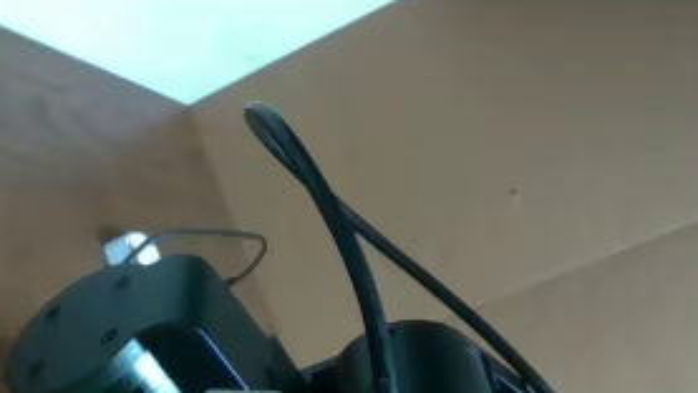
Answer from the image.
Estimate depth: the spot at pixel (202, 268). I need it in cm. ~26.6 centimetres.
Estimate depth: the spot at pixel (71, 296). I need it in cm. ~28.1 centimetres.
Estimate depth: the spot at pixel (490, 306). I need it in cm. ~105.8 centimetres.
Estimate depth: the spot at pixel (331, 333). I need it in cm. ~110.6 centimetres.
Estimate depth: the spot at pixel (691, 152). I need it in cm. ~101.4 centimetres.
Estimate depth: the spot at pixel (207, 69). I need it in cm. ~105.8 centimetres.
